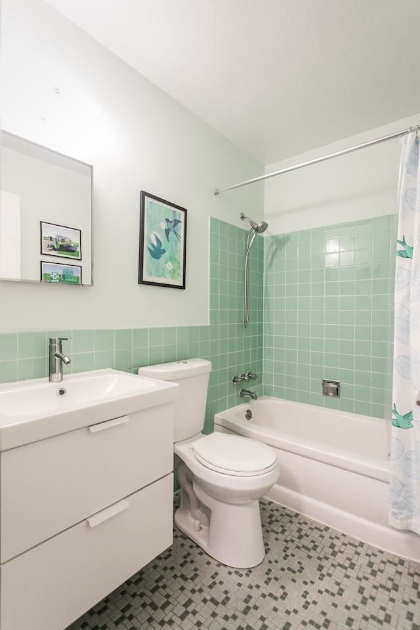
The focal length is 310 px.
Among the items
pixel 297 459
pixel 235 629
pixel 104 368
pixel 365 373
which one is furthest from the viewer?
pixel 365 373

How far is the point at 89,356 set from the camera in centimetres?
143

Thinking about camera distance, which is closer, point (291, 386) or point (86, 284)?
point (86, 284)

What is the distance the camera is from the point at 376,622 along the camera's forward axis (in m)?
1.12

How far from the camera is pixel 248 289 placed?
249 centimetres

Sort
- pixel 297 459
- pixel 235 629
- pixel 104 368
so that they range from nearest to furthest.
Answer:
pixel 235 629 → pixel 104 368 → pixel 297 459

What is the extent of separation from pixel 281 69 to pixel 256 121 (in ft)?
1.44

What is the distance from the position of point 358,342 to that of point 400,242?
92cm

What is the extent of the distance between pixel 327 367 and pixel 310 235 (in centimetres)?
105

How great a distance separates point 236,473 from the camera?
4.35ft

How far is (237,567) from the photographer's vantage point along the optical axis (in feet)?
4.51

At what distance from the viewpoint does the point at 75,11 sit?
1314 millimetres

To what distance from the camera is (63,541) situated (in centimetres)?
88

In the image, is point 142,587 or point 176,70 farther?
point 176,70

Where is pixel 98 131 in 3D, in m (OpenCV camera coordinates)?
(-0.53, -0.87, 1.45)

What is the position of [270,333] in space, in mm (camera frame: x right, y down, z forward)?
(522, 163, 2658)

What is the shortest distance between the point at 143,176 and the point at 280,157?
4.65ft

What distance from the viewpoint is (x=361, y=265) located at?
2.21m

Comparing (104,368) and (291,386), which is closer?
(104,368)

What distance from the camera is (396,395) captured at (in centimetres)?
150

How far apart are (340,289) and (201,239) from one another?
1.12m

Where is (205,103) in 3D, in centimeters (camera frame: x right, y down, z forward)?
(-3, -132, 191)

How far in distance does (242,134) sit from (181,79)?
649 millimetres
